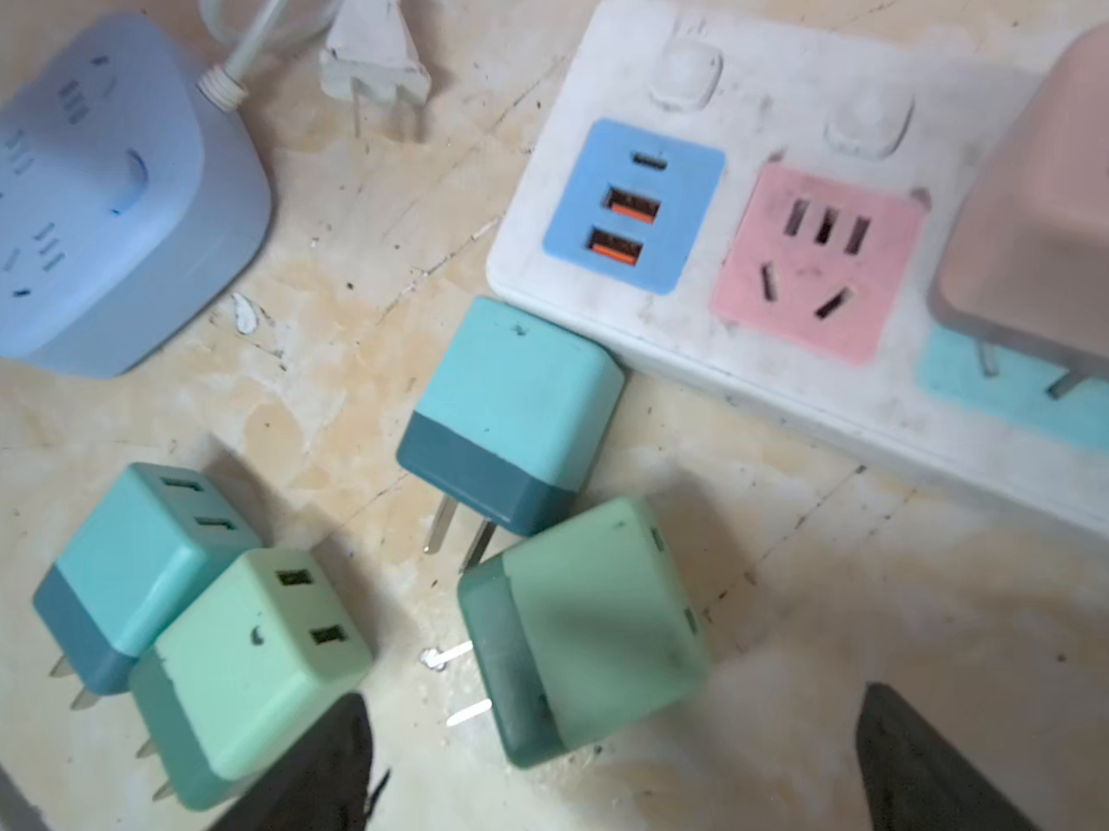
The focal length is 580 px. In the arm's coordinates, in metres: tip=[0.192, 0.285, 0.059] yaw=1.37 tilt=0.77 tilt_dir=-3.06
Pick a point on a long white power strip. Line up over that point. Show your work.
Long white power strip: pixel (767, 92)
Going straight down, the gripper lands at: (637, 703)
Offset right in the image ≈ 0.033 m
Offset up in the image ≈ 0.121 m
Image right, in the arm's axes = (cos(yaw), sin(yaw)) = (cos(1.37), sin(1.37)) = (0.199, 0.980)
Image up, in the arm's axes = (-sin(yaw), cos(yaw)) = (-0.980, 0.199)
Move = offset right × image right + offset up × image up = 0.033 × (0.199, 0.980) + 0.121 × (-0.980, 0.199) = (-0.112, 0.056) m
Goal = tip + move = (0.192, 0.285) + (-0.112, 0.056) = (0.080, 0.341) m
Distance to move = √((-0.112)² + 0.056²) = 0.125 m
Lined up already (within 0.02 m)? 0.125 ≥ 0.02, so no
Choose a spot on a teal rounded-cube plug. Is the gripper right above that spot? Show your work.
Teal rounded-cube plug: pixel (165, 533)
Going straight down, the gripper lands at: (637, 703)
Offset right in the image ≈ -0.128 m
Offset up in the image ≈ 0.032 m
Image right, in the arm's axes = (cos(yaw), sin(yaw)) = (cos(1.37), sin(1.37)) = (0.199, 0.980)
Image up, in the arm's axes = (-sin(yaw), cos(yaw)) = (-0.980, 0.199)
Move = offset right × image right + offset up × image up = -0.128 × (0.199, 0.980) + 0.032 × (-0.980, 0.199) = (-0.057, -0.119) m
Goal = tip + move = (0.192, 0.285) + (-0.057, -0.119) = (0.135, 0.166) m
Distance to move = √((-0.057)² + (-0.119)²) = 0.132 m
Lined up (within 0.02 m)? 0.132 ≥ 0.02, so no
